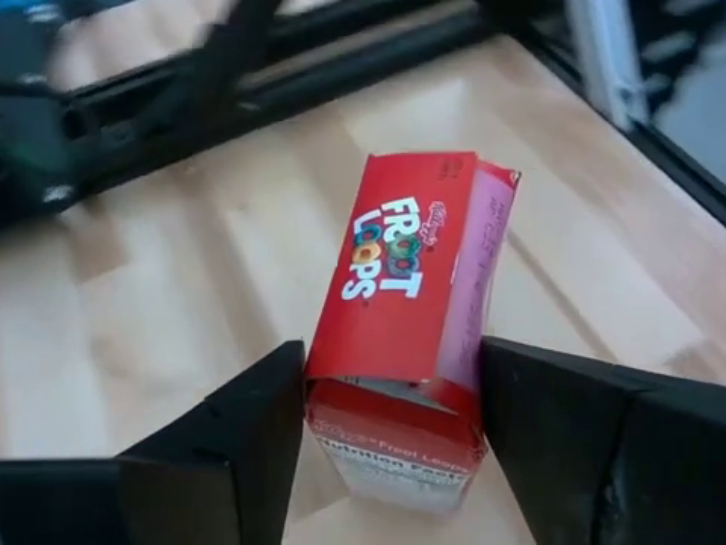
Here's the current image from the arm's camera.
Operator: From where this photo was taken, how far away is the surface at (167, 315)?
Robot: 23.8 centimetres
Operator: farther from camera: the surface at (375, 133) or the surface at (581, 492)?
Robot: the surface at (375, 133)
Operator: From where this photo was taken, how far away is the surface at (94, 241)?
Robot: 26.2 centimetres
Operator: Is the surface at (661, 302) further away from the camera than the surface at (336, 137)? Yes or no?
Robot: no
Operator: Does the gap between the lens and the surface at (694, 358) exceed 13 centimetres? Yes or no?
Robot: yes
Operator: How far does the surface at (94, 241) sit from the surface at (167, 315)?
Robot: 6.8 centimetres
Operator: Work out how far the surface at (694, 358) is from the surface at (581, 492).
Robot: 19.1 centimetres
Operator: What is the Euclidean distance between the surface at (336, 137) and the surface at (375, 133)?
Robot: 2.4 centimetres
